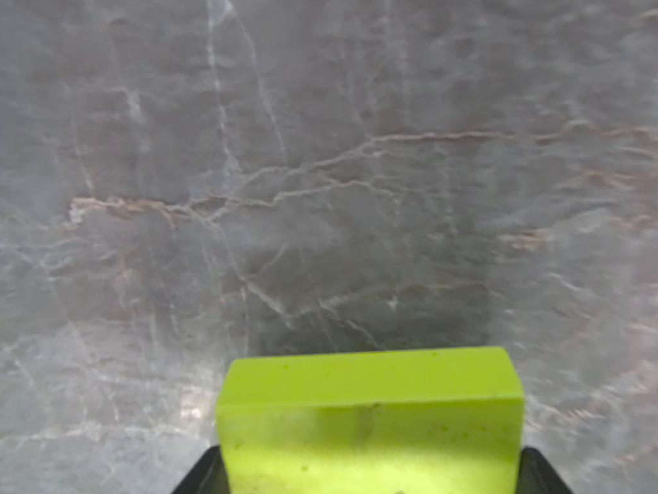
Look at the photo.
Distance of the spot at (397, 313) from the lens?
A: 10.4 cm B: 21.4 cm
A

Guess how far the spot at (376, 227) is from the lens.
A: 14.5 cm B: 9.8 cm
B

The spot at (176, 234) — depth?
A: 10.1 cm B: 16.6 cm C: 27.2 cm
A

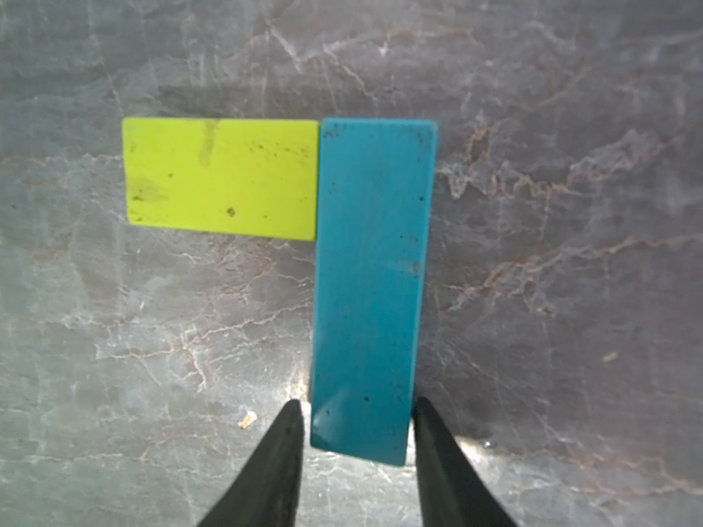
Distance of the spot at (293, 483) from the lens?
A: 6.2 cm B: 8.8 cm
B

Guess how far the spot at (358, 160) is from the lens.
A: 7.4 cm B: 10.4 cm
A

The spot at (406, 36) — depth?
A: 8.0 cm B: 4.4 cm
A

